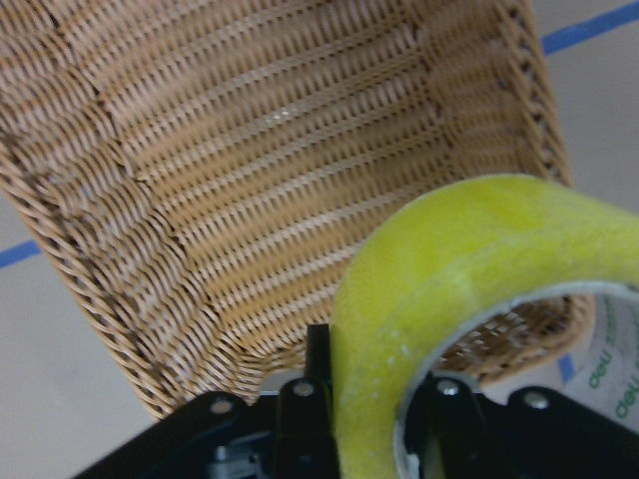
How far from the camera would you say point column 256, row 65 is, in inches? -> 9.9
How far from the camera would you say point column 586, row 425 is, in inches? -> 3.8
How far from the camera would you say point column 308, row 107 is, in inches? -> 10.2
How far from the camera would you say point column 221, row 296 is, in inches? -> 11.7
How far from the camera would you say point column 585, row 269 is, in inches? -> 4.1
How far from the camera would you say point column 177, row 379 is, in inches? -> 10.5
